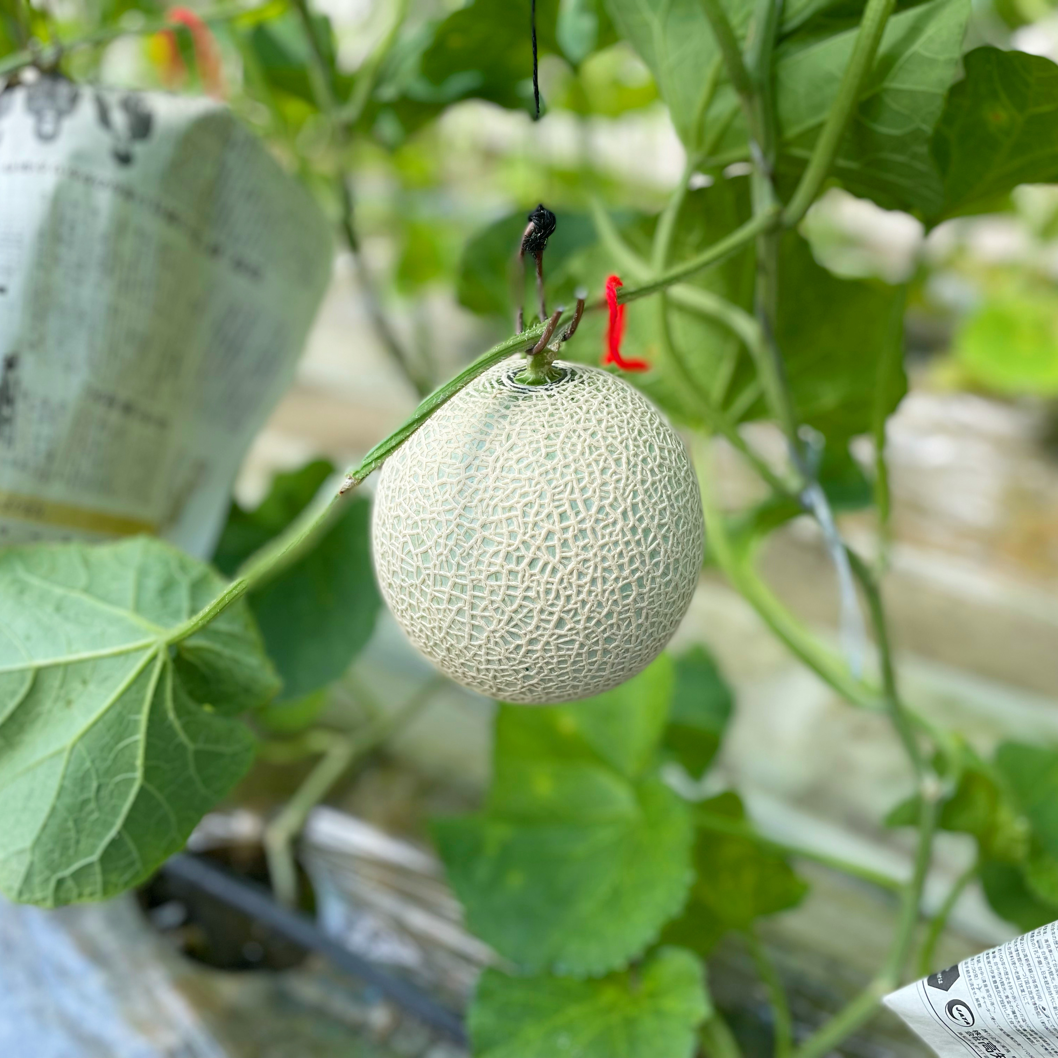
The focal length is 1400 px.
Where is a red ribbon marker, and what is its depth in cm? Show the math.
Pixel: (618, 331)
Endpoints: (608, 276), (624, 370)
Size in the image = sqrt((624 - 608)^2 + (370 - 276)^2) = 95 px
Real size ≈ 3.7 cm
Depth = focal length * real size / size in the image = 1400 * 3.7 / 95 = 54.5 cm
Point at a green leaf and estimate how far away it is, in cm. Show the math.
Pixel: (573, 833)
Endpoints: (532, 969), (662, 655)
Size in the image = sqrt((662 - 532)^2 + (969 - 655)^2) = 340 px
Real size ≈ 18.4 cm
Depth = focal length * real size / size in the image = 1400 * 18.4 / 340 = 75.8 cm
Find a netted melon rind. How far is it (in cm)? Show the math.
Pixel: (541, 535)
Endpoints: (465, 685), (620, 380)
Size in the image = sqrt((620 - 465)^2 + (685 - 380)^2) = 342 px
Real size ≈ 12.3 cm
Depth = focal length * real size / size in the image = 1400 * 12.3 / 342 = 50.4 cm
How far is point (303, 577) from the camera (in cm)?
83.6
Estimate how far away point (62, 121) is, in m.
0.665
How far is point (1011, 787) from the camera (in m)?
0.744
